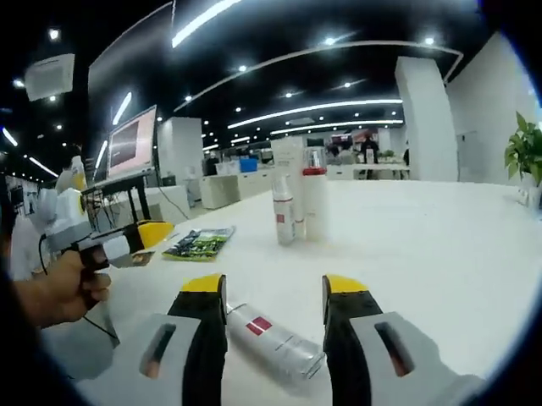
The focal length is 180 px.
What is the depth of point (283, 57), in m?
2.229
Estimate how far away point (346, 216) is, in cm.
43.8
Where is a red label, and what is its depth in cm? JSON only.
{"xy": [258, 325], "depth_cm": 11.5}
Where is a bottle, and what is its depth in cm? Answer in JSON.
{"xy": [283, 199], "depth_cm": 29.5}
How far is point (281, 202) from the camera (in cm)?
29.6
